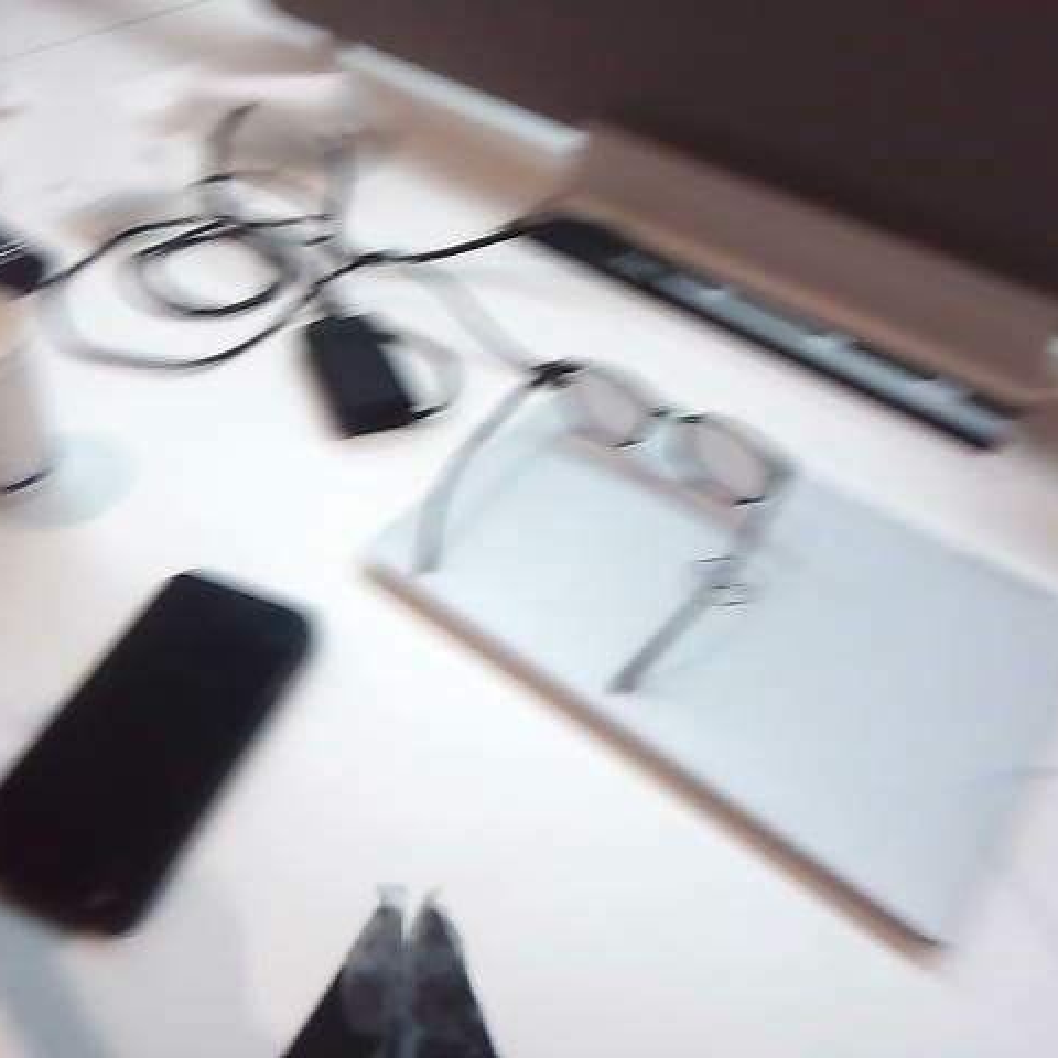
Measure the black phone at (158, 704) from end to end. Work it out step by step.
Real size ≈ 16.0 cm
Edges: (31, 910), (232, 586)
Size in the image = √((232 - 31)² + (910 - 586)²) = 381 px
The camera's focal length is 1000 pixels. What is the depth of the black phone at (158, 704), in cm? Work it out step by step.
Depth = focal length × real size / size in the image = 1000 × 16.0 / 381 = 42.0 cm
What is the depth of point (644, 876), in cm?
39.7
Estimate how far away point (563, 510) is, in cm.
52.4
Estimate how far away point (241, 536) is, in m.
0.519
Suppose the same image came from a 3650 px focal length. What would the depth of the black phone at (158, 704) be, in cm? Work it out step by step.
Depth = focal length × real size / size in the image = 3650 × 16.0 / 381 = 153.3 cm
